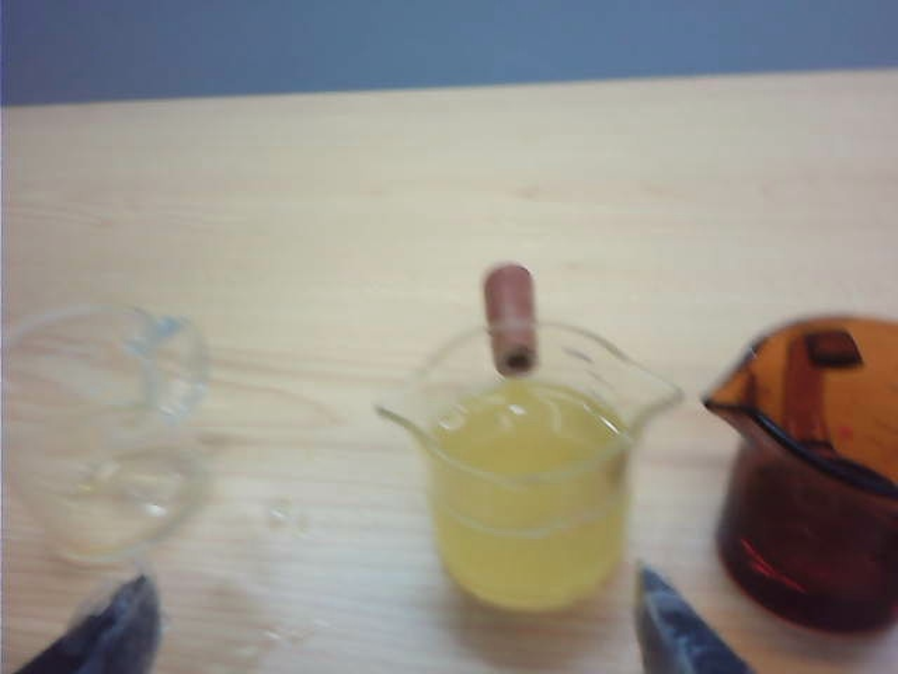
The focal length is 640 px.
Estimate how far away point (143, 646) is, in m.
0.094
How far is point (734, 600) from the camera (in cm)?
17.0
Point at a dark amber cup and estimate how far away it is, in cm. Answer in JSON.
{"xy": [813, 476], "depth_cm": 13.0}
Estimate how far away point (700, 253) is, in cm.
30.3
